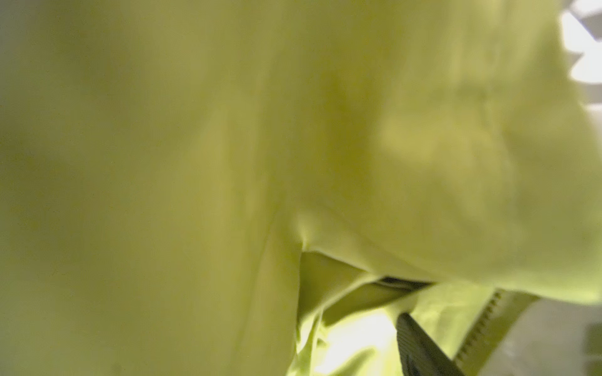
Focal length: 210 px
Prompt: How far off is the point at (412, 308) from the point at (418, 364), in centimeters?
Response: Around 2.6 cm, point to point.

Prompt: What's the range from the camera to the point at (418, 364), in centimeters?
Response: Depth: 7.3 cm.

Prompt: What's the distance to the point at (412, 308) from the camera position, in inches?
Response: Roughly 3.8 in.

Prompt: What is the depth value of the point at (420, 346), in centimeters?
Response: Looks like 7.0 cm.

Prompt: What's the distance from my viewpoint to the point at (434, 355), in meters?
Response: It's about 0.069 m away.

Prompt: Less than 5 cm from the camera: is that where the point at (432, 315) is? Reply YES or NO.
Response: NO

